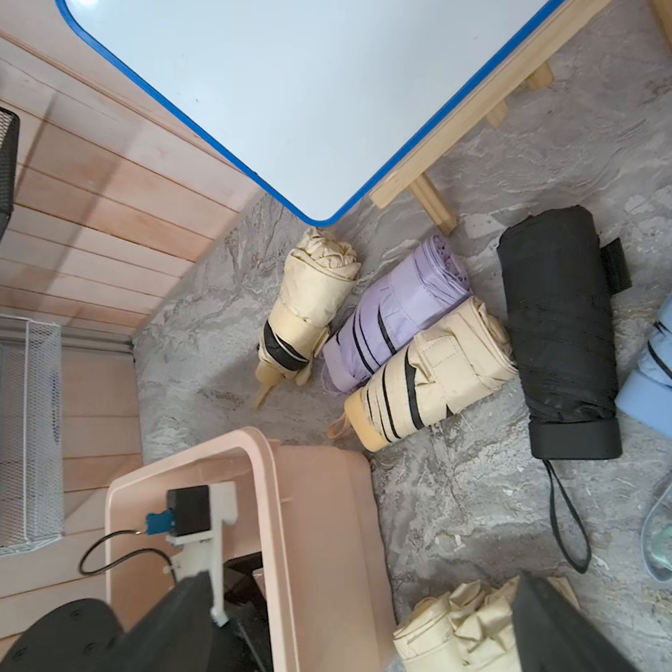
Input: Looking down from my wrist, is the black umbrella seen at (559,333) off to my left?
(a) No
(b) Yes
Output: (a)
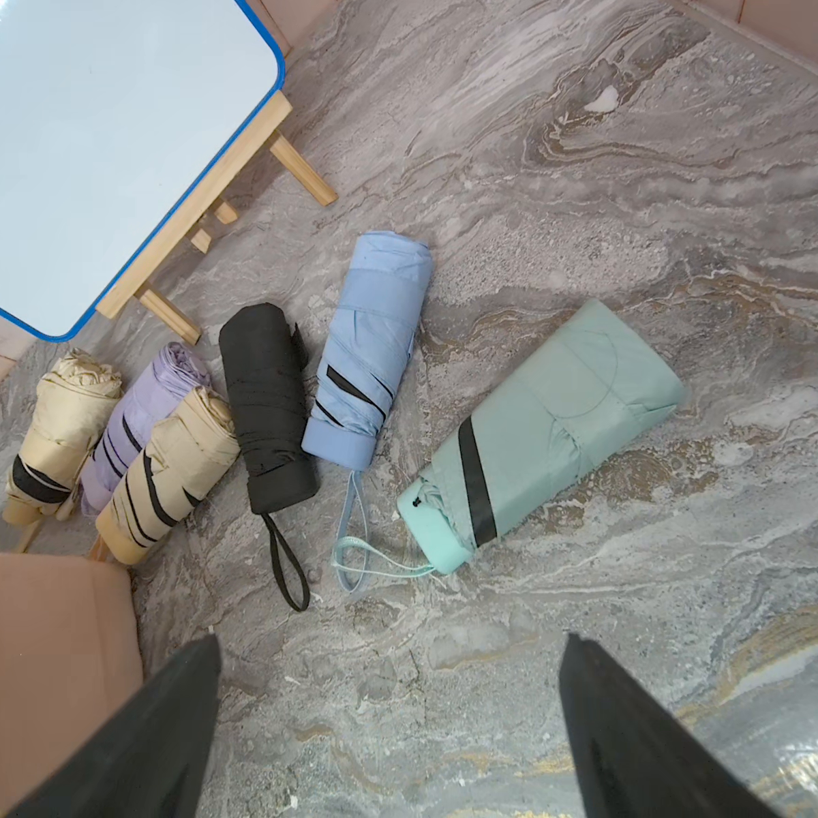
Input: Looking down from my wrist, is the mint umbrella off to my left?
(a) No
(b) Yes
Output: (a)
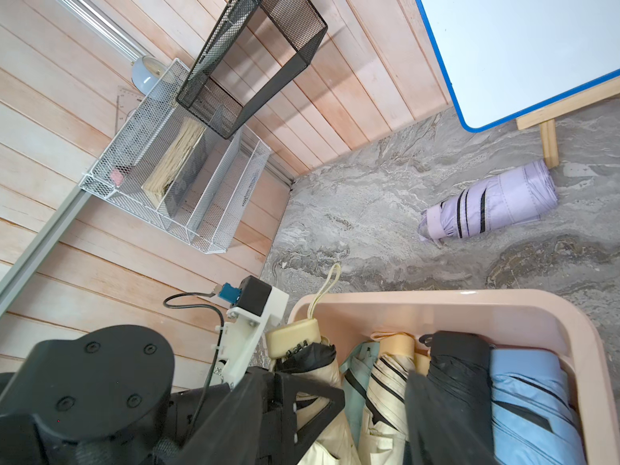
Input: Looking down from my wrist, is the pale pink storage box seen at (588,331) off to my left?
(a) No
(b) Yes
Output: (a)
